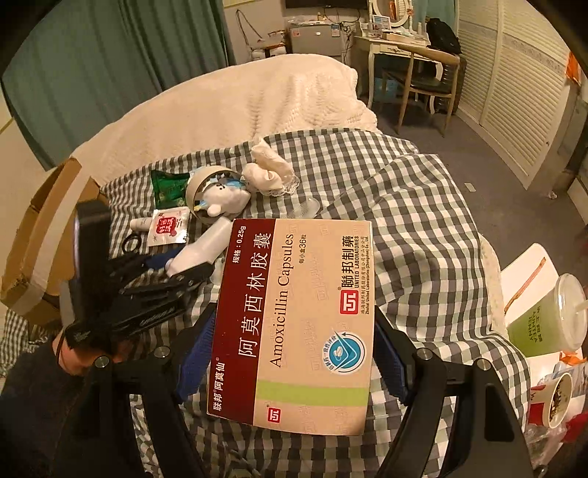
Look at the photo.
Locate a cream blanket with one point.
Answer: (235, 107)
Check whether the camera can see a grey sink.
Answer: no
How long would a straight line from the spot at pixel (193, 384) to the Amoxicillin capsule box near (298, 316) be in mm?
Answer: 51 mm
